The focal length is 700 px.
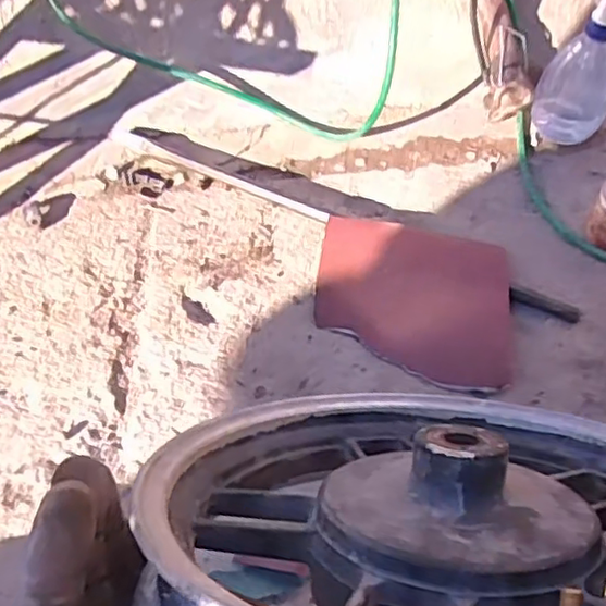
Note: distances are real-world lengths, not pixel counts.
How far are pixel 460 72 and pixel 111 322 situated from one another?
0.533 m

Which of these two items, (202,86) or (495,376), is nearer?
(495,376)

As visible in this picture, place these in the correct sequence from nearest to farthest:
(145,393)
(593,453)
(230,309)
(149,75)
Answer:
1. (593,453)
2. (145,393)
3. (230,309)
4. (149,75)

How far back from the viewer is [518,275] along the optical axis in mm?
713

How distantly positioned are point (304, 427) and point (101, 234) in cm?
45.1

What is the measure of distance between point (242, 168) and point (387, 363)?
0.310 metres

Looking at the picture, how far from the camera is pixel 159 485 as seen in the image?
286 mm

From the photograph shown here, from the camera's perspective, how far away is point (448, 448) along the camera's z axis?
0.908ft

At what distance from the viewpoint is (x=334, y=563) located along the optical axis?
266mm

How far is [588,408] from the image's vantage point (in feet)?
2.034

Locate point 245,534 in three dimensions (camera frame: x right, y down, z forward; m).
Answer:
(-0.024, 0.098, 0.289)

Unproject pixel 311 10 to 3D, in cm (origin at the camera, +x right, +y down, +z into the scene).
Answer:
(1.3, -36.9, 92.3)

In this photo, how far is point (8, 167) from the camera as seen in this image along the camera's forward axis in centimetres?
82.4

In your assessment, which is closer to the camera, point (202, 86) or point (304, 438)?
point (304, 438)

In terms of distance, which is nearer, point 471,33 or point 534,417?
point 534,417

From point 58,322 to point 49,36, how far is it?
388 mm

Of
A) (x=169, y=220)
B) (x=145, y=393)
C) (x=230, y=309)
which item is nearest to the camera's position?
(x=145, y=393)

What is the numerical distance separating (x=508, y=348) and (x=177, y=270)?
0.343 meters

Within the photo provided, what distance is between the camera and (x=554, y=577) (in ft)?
0.794

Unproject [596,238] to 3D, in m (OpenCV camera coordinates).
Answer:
(0.313, -0.067, 0.739)

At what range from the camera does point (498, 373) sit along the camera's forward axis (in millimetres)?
640

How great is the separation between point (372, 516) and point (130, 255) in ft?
1.760

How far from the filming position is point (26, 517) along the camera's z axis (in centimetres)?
56.2
